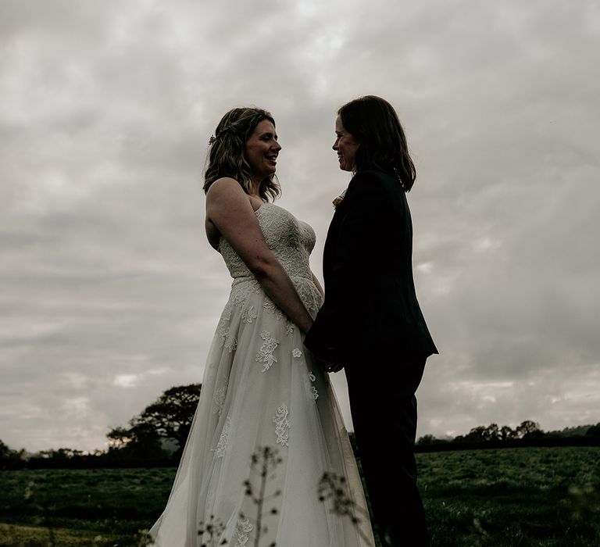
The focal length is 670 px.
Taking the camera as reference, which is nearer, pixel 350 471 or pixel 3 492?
pixel 350 471

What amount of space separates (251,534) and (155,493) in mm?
12046

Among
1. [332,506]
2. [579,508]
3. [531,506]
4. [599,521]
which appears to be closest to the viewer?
[579,508]

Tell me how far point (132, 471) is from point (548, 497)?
658 inches

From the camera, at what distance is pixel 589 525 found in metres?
7.16

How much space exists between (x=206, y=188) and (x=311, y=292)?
1.27m

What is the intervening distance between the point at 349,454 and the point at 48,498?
11.6 meters

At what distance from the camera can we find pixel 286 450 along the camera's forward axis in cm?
441

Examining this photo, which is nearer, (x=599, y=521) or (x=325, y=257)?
(x=325, y=257)

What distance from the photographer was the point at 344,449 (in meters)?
4.79

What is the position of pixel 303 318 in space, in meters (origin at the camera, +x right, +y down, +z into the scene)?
(0.03, 0.32, 4.86)

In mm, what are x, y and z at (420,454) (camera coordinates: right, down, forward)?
(4708, 7055, 26188)

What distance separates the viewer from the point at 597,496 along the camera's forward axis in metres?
1.29

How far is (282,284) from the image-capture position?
16.0ft

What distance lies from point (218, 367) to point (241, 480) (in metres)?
0.95

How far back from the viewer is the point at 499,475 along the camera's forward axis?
15195 millimetres

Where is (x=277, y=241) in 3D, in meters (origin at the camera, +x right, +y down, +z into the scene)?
(-0.17, -0.24, 5.09)

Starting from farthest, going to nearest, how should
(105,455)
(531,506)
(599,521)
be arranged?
(105,455) > (531,506) > (599,521)

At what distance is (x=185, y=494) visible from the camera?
4.94 m

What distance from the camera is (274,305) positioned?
492 cm

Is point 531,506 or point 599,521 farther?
point 531,506

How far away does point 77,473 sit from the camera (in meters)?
22.2

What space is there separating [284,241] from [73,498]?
443 inches
